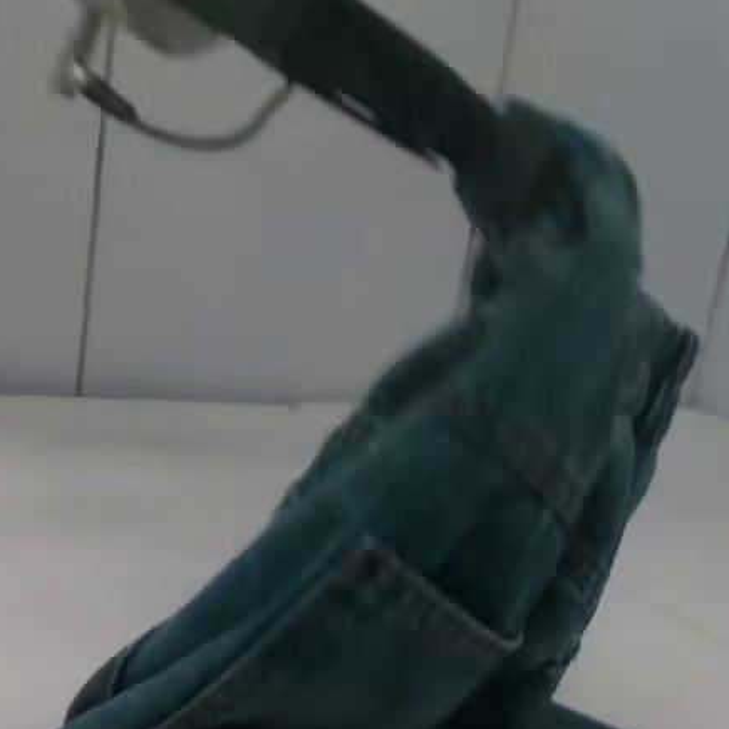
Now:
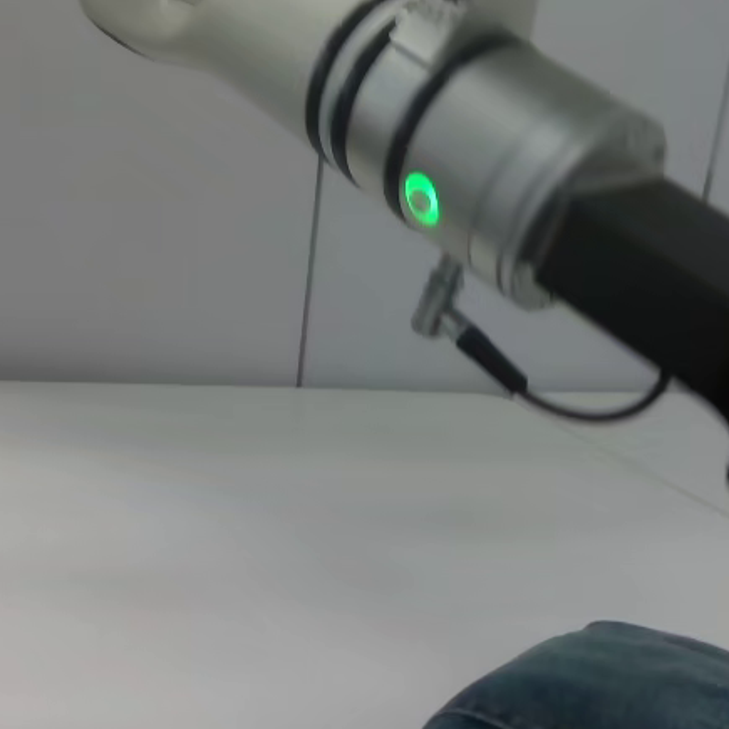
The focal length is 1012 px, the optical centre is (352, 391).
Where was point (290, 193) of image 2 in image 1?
[69, 195]
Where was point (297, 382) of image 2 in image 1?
[76, 391]
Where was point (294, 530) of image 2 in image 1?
[57, 541]
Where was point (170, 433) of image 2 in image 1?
out of view
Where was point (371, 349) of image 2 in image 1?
[155, 358]
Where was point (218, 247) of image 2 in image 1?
out of view
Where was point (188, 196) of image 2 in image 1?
out of view
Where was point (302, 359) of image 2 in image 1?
[82, 367]
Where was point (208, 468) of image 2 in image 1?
out of view
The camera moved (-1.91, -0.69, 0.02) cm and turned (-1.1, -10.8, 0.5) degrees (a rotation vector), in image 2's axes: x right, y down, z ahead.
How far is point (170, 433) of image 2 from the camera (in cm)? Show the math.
In image 1: out of view, so can't triangulate
Estimated depth ≈ 68.5 cm
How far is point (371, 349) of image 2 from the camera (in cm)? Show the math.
In image 1: (155, 358)
Lens distortion: small
Corrected for the turn = (155, 358) rotated by (1.1, 10.8, -0.5) degrees = (348, 340)
Shift in x = 348 - 371 = -23 px
Pixels from centre = 348 - 352 = -4 px
Depth = (focal length * move right - pixels from centre * move ahead) / shift = (1012 * (-1.91) - (-4) * 0.02) / (-23) = (-1932.92 - (-0.08)) / (-23) = -1932.84 / (-23) = 84.0 cm
